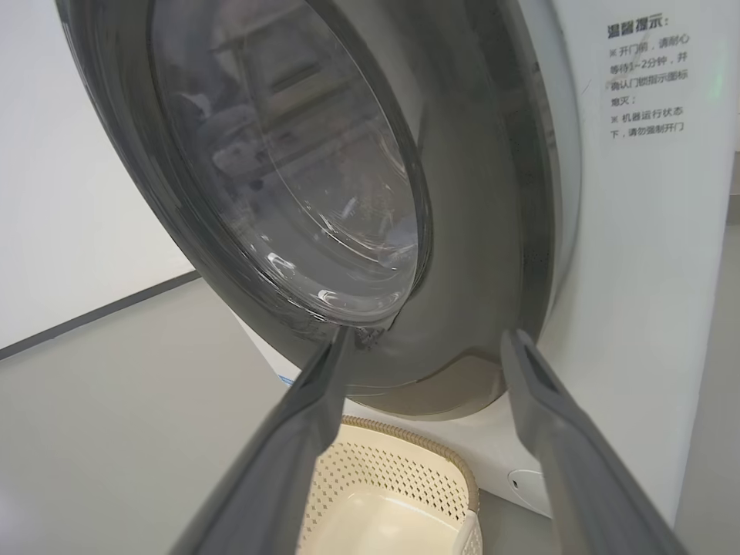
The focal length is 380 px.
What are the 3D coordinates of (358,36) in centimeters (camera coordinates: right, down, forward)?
(-0.5, -9.7, 15.0)

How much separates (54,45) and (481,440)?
1687mm

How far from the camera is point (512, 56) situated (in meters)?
0.127

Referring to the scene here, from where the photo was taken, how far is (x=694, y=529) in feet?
1.122

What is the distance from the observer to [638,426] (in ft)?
0.726

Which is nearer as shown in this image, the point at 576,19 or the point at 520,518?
the point at 576,19

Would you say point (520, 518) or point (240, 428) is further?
point (240, 428)

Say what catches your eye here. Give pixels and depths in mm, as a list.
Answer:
- printed notice (647, 80): 127 mm

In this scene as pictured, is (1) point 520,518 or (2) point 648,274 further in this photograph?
(1) point 520,518

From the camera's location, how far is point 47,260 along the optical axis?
1.462 metres

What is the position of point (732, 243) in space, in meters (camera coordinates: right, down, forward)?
(0.712, -0.068, 0.642)

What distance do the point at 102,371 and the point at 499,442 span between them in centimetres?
124.0

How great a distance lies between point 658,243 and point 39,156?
1.792 m

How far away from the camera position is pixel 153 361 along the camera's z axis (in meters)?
1.123

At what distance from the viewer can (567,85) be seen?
14.5 cm

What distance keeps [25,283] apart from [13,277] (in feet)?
0.128

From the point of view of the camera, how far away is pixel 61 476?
2.727 ft

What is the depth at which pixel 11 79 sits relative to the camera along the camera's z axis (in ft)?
4.094
